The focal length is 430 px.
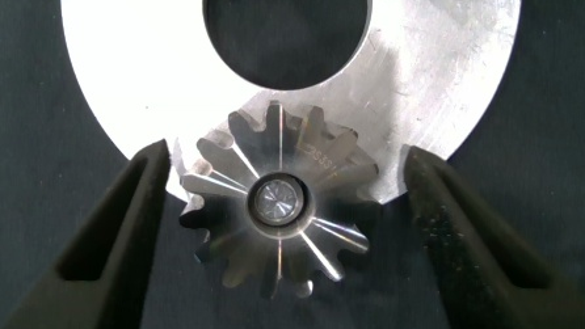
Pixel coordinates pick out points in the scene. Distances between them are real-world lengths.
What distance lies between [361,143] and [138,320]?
0.08 meters

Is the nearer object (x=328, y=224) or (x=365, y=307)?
(x=328, y=224)

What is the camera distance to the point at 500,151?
150 millimetres

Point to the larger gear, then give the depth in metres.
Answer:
(276,202), 0.112 metres

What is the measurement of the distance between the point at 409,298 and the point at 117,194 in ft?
0.36

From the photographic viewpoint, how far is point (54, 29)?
0.13 m

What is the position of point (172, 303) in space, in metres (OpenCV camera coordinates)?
(-0.044, 0.051, 0.150)

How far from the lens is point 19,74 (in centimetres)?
13.3

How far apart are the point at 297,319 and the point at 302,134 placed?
7.7cm

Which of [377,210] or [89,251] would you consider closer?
[89,251]

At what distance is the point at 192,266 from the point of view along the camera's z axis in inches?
5.85

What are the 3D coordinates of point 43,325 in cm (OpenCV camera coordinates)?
(-4.1, 2.7, 6.6)

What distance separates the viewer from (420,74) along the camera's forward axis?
13.6 cm

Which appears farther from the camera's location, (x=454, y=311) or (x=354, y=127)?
(x=354, y=127)

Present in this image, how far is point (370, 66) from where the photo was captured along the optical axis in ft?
0.44

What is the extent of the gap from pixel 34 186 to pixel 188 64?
0.07 m

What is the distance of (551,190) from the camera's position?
15.4 cm

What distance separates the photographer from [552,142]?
15.1 cm
